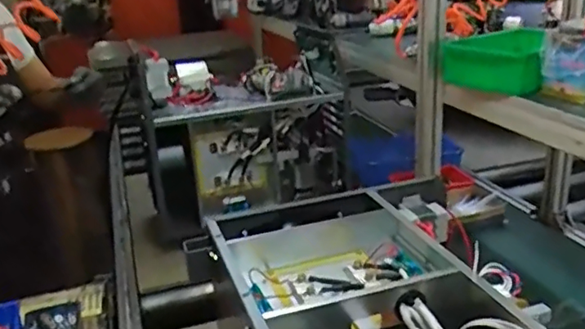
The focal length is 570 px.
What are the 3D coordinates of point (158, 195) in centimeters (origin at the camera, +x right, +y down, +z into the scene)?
(-33.4, 7.7, 142.4)

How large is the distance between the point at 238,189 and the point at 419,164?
1.530 feet

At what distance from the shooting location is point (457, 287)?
28.70 inches

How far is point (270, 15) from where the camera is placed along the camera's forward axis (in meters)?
2.884

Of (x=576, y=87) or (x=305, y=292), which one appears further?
(x=576, y=87)

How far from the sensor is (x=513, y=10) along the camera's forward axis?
2258mm

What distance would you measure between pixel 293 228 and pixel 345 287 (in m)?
0.200

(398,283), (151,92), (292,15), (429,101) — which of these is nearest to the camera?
(398,283)

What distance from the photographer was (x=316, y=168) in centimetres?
161.2

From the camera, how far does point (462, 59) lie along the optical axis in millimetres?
1085

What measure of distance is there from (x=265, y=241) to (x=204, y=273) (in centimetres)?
11.2

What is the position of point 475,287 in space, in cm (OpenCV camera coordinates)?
(23.7, 16.0, 74.0)

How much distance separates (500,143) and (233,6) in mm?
1502

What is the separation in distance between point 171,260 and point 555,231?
2.966ft

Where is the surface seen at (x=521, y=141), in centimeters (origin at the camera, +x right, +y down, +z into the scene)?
(81.6, -8.0, 203.0)

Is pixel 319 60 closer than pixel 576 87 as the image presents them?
No

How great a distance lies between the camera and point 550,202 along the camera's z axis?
1375 millimetres

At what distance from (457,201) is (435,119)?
1.185 feet

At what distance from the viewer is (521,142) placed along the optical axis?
203.0 cm

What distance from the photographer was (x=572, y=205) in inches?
59.21

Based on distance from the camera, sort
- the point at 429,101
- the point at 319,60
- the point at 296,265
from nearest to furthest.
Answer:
the point at 296,265 → the point at 429,101 → the point at 319,60

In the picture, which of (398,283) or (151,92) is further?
(151,92)

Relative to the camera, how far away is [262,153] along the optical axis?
1.405 meters
